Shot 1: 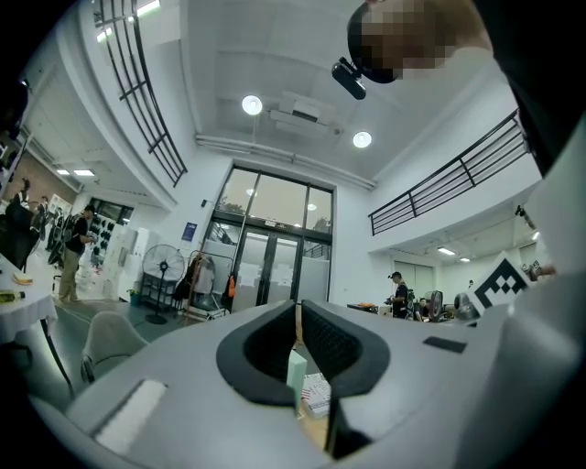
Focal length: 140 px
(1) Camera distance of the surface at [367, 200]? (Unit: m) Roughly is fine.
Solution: 4.3 m.
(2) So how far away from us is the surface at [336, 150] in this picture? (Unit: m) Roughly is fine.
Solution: 4.0 m.
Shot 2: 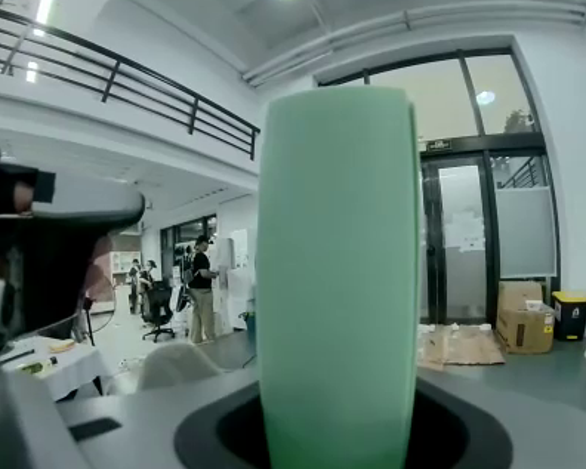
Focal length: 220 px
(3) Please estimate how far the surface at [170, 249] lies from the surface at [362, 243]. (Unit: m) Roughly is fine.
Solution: 7.2 m.
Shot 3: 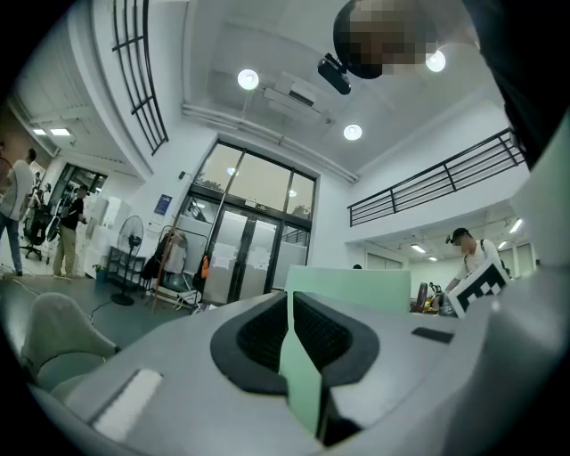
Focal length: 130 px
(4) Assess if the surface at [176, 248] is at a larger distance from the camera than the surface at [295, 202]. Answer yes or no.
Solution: No.
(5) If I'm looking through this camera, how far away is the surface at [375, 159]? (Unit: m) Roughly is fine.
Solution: 3.6 m.
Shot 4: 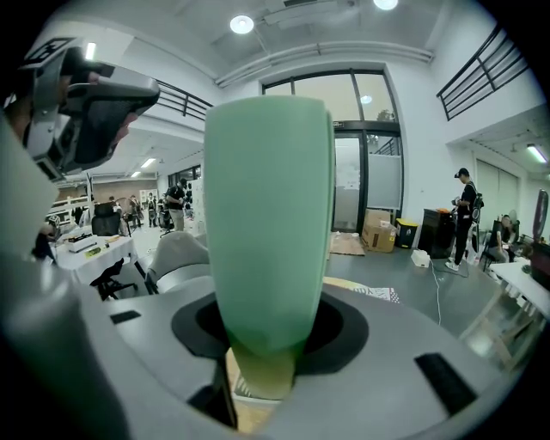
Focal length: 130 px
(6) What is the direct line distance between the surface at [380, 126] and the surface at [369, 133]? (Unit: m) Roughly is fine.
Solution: 0.3 m.
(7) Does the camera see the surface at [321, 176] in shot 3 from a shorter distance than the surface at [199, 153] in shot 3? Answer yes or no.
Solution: No.
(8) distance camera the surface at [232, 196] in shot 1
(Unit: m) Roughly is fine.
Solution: 3.6 m.
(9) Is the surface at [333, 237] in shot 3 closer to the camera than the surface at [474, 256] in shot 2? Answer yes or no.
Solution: No.
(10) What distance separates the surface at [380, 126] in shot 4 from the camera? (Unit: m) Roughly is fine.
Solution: 2.0 m.
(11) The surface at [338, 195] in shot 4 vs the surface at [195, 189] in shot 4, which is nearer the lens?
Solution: The surface at [338, 195] in shot 4.
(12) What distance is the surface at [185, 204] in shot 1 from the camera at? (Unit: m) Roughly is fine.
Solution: 2.9 m.
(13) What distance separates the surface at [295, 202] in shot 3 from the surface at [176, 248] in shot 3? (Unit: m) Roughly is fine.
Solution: 3.1 m.
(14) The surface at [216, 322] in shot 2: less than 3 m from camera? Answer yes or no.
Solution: No.
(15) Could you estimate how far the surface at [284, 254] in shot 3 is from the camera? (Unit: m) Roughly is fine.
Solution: 3.3 m.
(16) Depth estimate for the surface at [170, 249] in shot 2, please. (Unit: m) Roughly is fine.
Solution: 6.3 m.
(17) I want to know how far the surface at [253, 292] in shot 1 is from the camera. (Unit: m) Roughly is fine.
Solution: 3.0 m.
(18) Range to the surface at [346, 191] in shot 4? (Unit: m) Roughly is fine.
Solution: 2.6 m.
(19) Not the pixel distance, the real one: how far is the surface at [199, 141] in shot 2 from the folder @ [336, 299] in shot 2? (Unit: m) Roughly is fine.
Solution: 3.4 m.
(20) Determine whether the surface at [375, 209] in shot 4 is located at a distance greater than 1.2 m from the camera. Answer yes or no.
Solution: Yes.
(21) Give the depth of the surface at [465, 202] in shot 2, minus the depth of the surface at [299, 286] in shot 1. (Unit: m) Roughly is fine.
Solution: -1.0 m.
